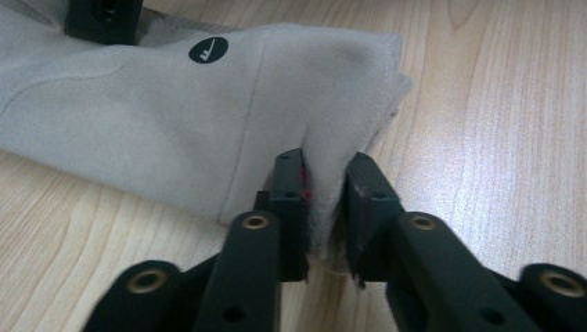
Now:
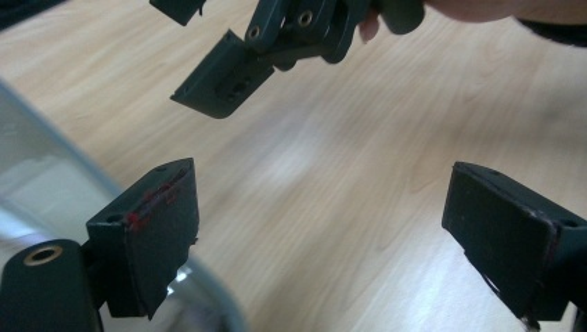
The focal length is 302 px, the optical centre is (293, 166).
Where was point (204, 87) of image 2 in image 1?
moved
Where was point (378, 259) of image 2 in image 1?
out of view
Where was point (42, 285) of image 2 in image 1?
on the gripper
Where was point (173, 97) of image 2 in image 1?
moved
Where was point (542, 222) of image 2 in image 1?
on the gripper
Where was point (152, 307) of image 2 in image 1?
on the gripper
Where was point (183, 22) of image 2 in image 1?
moved
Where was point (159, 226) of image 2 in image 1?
on the gripper
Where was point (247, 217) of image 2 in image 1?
out of view
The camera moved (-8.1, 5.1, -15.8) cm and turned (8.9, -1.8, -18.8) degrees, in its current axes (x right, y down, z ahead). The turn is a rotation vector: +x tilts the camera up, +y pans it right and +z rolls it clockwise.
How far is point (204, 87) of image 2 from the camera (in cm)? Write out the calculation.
Same point in image 1: it moved, so can't triangulate
Depth by eye: about 11.9 cm
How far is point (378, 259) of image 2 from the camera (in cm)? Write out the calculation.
Same point in image 1: out of view, so can't triangulate
Depth by eye: about 21.5 cm
